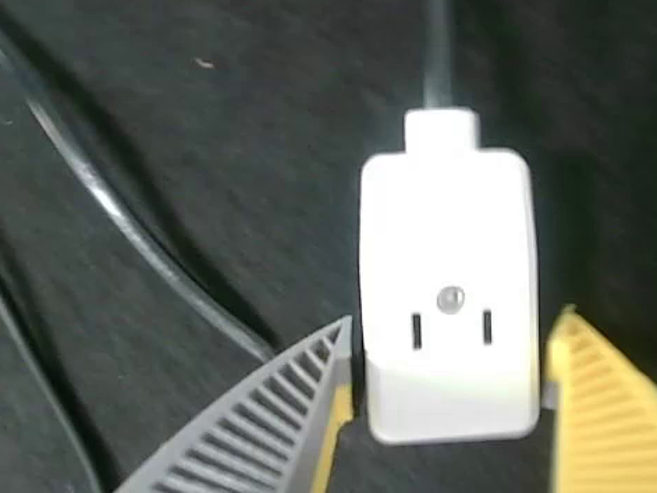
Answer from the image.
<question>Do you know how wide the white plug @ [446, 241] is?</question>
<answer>Probably around 3.0 cm.</answer>
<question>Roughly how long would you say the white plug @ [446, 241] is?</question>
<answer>About 5.8 cm, I think.</answer>
